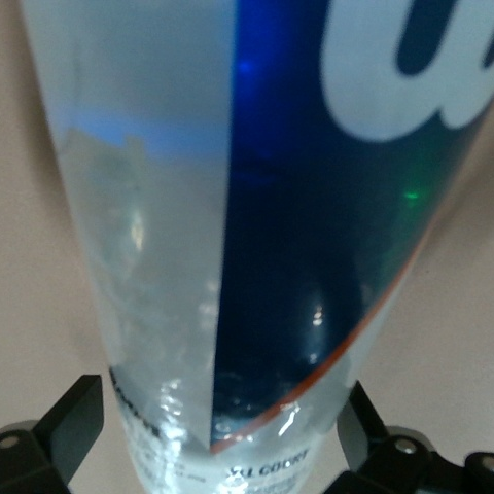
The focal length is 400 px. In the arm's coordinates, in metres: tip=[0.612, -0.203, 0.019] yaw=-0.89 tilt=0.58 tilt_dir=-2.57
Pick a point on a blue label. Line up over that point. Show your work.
Blue label: at (253, 257)
Spot straight below the gripper: (227, 350)
Offset right in the image ≈ 0.016 m
Offset up in the image ≈ 0.099 m
Image right, in the arm's axes = (cos(yaw), sin(yaw)) = (cos(-0.89), sin(-0.89)) = (0.629, -0.777)
Image up, in the arm's axes = (-sin(yaw), cos(yaw)) = (0.777, 0.629)
Move = offset right × image right + offset up × image up = 0.016 × (0.629, -0.777) + 0.099 × (0.777, 0.629) = (0.087, 0.050) m
Goal = tip + move = (0.612, -0.203) + (0.087, 0.050) = (0.699, -0.153) m
Distance to move = √(0.087² + 0.050²) = 0.100 m
Lined up before moving (within 0.02 m)? 0.100 ≥ 0.02, so no
